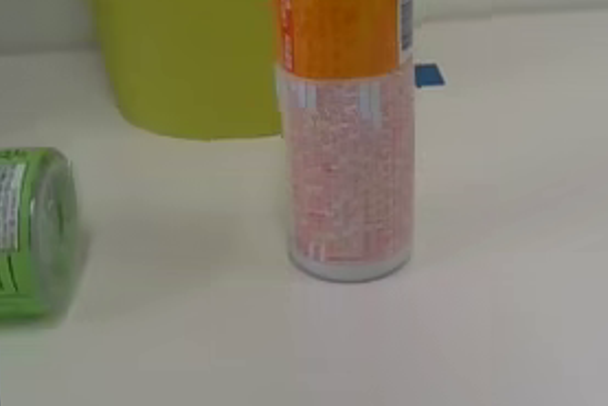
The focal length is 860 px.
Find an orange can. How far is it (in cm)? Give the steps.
Location: (343, 16)
Edges: (278, 106), (414, 97)
Apparent size = sqrt((414 - 278)^2 + (106 - 97)^2) = 136 px
Physical size ≈ 5.1 cm
Depth = focal length * physical size / apparent size = 860 * 5.1 / 136 = 32.2 cm
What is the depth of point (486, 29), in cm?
61.4
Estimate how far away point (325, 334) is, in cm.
31.6
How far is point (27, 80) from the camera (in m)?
0.571
